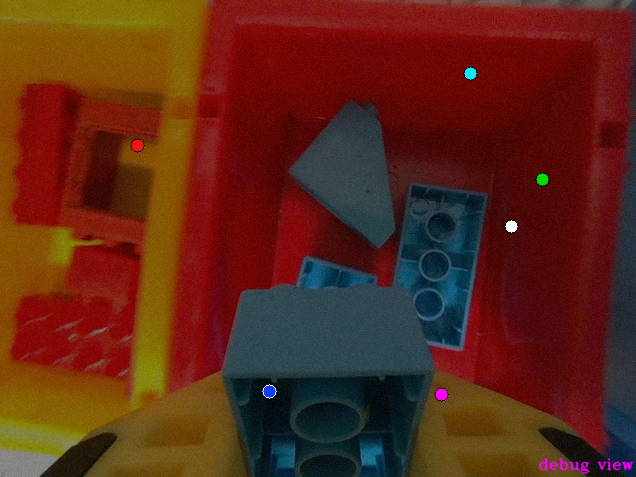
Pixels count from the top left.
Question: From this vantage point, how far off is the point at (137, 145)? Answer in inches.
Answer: Around 7.5 inches

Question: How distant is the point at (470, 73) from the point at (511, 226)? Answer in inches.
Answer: Around 2.3 inches

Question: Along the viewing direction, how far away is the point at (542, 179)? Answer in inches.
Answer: Around 4.9 inches

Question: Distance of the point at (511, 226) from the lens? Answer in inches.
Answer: Around 5.7 inches

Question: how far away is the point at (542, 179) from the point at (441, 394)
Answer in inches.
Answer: Around 3.4 inches

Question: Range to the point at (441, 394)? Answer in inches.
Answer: Around 2.9 inches

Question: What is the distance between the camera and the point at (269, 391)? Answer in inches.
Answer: Around 2.9 inches

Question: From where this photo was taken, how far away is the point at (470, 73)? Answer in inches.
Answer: Around 4.8 inches

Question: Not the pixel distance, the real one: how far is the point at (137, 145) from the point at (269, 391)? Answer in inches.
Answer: Around 6.3 inches

